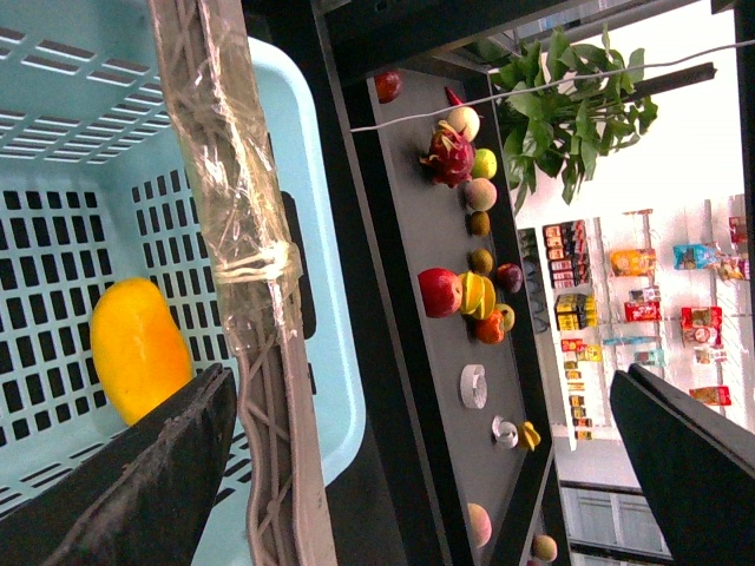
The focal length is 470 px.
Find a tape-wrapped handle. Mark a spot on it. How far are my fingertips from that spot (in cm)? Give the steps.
Where the fingertips would meet: pixel (418, 388), depth ≈ 10.2 cm
Tape-wrapped handle: pixel (235, 235), depth ≈ 10.0 cm
Ahead = object depth - fingertip depth = 10.0 - 10.2 = -0.2 cm
Right of the fingertips ≈ -3.9 cm
Down from the fingertips ≈ -3.3 cm
Distance = √(ahead² + right² + down²) = √((-0.2)² + (-3.9)² + (-3.3)²) = 5.1 cm
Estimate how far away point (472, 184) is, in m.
1.201
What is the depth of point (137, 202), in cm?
38.8
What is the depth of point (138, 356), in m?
0.347
